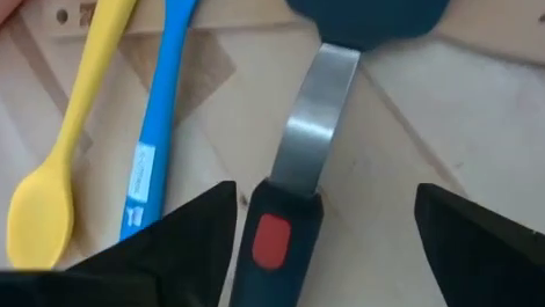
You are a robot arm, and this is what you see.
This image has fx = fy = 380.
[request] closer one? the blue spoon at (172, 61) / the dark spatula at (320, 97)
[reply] dark spatula
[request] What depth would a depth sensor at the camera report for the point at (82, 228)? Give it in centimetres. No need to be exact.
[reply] 21
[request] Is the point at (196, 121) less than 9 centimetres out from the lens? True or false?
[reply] False
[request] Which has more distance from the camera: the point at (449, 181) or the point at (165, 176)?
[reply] point at (165, 176)
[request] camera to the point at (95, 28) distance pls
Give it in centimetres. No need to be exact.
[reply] 18
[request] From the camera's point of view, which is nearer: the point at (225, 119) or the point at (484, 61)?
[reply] point at (484, 61)
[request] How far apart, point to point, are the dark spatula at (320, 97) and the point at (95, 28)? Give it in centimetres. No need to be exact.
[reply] 12
